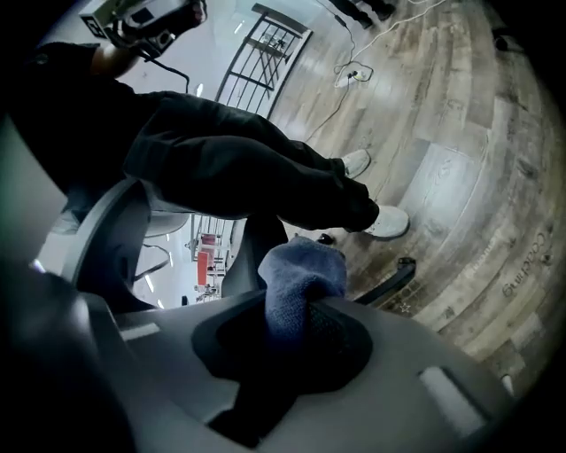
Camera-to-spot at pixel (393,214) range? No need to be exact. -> 39 centimetres
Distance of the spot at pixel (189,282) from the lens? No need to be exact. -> 390 centimetres
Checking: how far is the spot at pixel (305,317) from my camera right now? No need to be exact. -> 8 centimetres
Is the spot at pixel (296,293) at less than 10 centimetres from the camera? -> yes
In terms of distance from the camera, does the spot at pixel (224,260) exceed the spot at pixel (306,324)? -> yes
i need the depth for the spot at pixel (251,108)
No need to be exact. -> 194 centimetres
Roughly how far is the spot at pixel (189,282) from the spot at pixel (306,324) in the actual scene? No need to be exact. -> 536 centimetres
